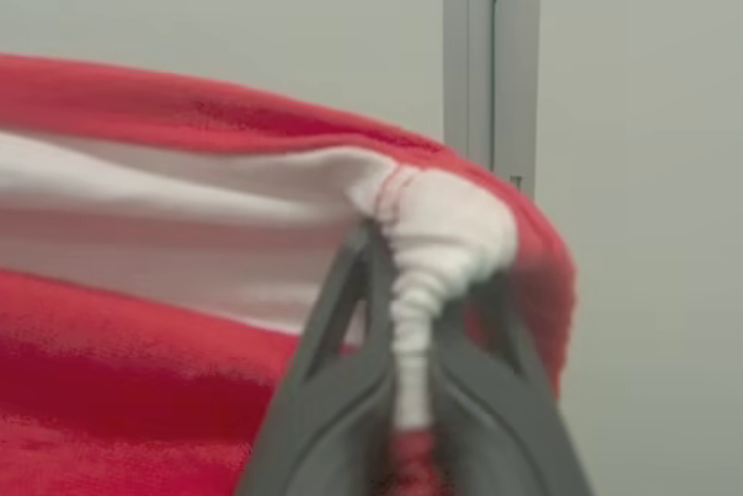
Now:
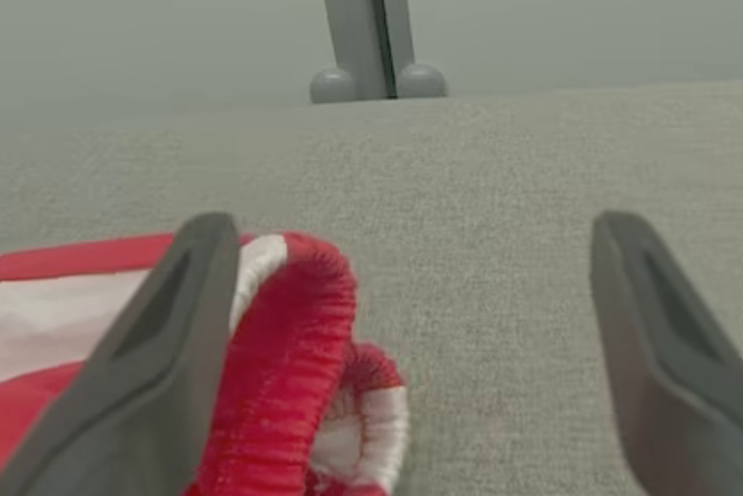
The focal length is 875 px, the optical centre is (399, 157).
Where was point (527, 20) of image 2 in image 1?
[647, 475]
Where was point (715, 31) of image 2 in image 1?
out of view
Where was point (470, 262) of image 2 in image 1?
out of view
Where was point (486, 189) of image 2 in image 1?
out of view
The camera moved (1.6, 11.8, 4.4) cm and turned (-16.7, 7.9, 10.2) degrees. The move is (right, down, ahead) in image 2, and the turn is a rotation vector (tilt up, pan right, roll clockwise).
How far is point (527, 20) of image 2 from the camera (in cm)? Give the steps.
Same point in image 1: (647, 475)
Lens distortion: small
With the camera's turn undone = (647, 475) rotated by (16.7, -7.9, -10.2) degrees = (537, 169)
Shift in y = 169 - 20 = 149 px
Pixels from centre = 169 - 157 = 12 px
Depth = (focal length × move down - pixels from centre × move ahead) / shift = (875 × 11.8 - 12 × 4.4) / 149 = (10325 - 52.8) / 149 = 10272.2 / 149 = 68.9 cm
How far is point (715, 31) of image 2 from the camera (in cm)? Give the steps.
Same point in image 1: out of view, so can't triangulate
Depth by eye ≈ 66.5 cm
